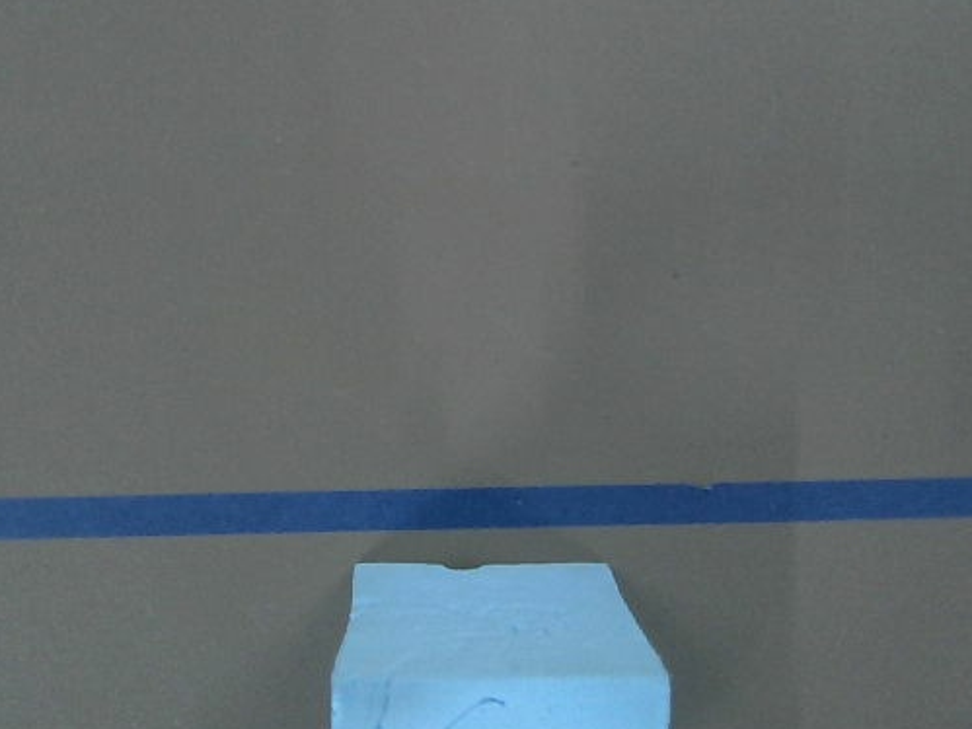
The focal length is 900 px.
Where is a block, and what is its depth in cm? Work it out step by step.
Position in the image: (493, 667)
Edges: (336, 666), (661, 666)
Apparent size = 661 − 336 = 325 px
Actual size ≈ 5.9 cm
Depth = focal length × actual size / apparent size = 900 × 5.9 / 325 = 16.3 cm
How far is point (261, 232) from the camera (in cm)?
21.1
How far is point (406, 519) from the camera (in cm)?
21.7
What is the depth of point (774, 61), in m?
0.21
